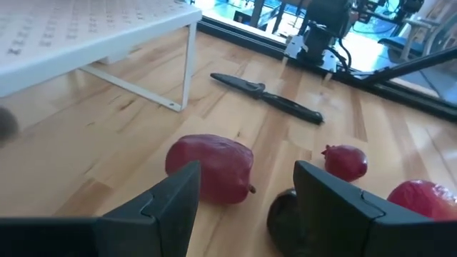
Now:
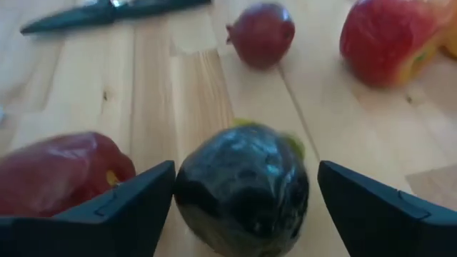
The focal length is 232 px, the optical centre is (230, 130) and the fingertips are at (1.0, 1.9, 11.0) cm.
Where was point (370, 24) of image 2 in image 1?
[411, 196]
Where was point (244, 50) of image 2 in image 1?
[331, 164]
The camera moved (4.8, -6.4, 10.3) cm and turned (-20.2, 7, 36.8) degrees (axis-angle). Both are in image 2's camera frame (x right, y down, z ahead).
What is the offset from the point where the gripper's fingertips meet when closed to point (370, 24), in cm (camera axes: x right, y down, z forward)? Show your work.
Match in image 1: (411, 196)
Lens distortion: small
Without the rotation = (411, 196) rotated by (20.2, -7, -36.8) degrees = (356, 8)
Shift in y = 8 - 24 = -16 px
Pixels from centre = 8 - 130 = -122 px
Depth = (focal length * move down - pixels from centre * move ahead) / shift = (232 * (-6.4) - (-122) * 10.3) / (-16) = (-1484.8 - (-1256.6)) / (-16) = -228.2 / (-16) = 14.3 cm
Right of the camera = (x - centre x) * depth / focal length = (370 - 230) * 14.3 / 232 = 8.6 cm
Down from the camera = (y - centre y) * depth / focal length = (24 - 130) * 14.3 / 232 = -6.5 cm
Offset = (right, down, depth) - fingertips = (8.6, -6.5, 14.3) - (1.0, 1.9, 11.0) = (7.6, -8.4, 3.3) cm
Would the fingertips close on that exact spot? no
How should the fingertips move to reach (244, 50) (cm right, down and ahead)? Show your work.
Match in image 1: (331, 164)
Lens distortion: small
Without the rotation = (331, 164) rotated by (20.2, -7, -36.8) degrees = (279, 27)
Shift in x = 279 - 244 = 35 px
Pixels from centre = 279 - 230 = 49 px
Depth = (focal length * move right - pixels from centre * move ahead) / shift = (232 * 4.8 - 49 * 10.3) / 35 = (1113.6 - 504.7) / 35 = 608.9 / 35 = 17.4 cm
Right of the camera = (x - centre x) * depth / focal length = (244 - 230) * 17.4 / 232 = 1.0 cm
Down from the camera = (y - centre y) * depth / focal length = (50 - 130) * 17.4 / 232 = -6.0 cm
Offset = (right, down, depth) - fingertips = (1.0, -6.0, 17.4) - (1.0, 1.9, 11.0) = (0.0, -7.9, 6.4) cm
Would the fingertips close on that exact spot? no
